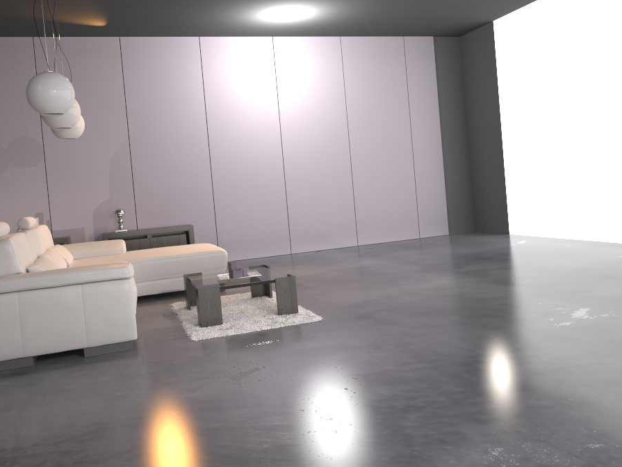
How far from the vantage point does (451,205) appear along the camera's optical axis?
9.33 metres

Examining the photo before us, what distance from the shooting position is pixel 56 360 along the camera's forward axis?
12.5 feet

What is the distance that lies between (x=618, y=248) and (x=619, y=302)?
272 cm

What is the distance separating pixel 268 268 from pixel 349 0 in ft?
11.7

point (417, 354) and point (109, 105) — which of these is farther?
point (109, 105)

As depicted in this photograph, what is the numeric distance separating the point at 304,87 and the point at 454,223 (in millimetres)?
3087

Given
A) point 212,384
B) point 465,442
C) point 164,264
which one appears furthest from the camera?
point 164,264

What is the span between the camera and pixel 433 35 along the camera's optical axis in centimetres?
903

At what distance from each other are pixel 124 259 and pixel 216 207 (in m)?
2.69

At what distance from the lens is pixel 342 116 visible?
870 centimetres

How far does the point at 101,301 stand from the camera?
12.5ft

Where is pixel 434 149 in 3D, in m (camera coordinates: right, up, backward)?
(1.86, 1.26, -9.17)

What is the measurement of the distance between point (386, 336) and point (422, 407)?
1.16 meters

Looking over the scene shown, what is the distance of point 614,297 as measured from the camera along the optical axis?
413 cm

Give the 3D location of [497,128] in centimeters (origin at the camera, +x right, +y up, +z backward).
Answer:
(265, 149, -861)

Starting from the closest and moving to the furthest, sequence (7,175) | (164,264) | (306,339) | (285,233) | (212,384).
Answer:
1. (212,384)
2. (306,339)
3. (164,264)
4. (7,175)
5. (285,233)

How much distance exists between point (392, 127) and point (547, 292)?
491 centimetres

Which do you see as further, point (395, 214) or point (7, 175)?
point (395, 214)

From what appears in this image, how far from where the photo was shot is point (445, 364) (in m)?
3.03

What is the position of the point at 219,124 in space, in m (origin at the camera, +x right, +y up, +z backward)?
(-1.21, 1.46, -8.17)

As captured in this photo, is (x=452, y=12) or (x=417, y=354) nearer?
(x=417, y=354)

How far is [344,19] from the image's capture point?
772 centimetres

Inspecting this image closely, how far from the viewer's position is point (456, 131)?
30.5ft
